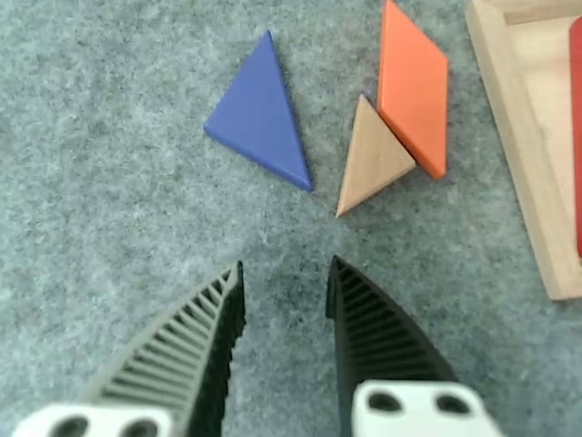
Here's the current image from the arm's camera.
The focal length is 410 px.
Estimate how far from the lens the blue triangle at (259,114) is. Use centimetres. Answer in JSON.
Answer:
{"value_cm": 16.1}
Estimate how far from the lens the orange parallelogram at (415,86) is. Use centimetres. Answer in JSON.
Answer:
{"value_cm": 16.3}
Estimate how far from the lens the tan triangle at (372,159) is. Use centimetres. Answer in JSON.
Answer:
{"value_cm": 15.6}
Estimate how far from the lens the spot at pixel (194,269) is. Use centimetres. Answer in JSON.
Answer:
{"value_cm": 15.7}
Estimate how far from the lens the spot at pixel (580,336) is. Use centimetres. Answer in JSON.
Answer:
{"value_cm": 15.1}
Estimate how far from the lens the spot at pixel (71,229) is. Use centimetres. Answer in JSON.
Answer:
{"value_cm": 16.0}
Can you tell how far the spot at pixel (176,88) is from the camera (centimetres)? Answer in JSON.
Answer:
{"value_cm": 17.3}
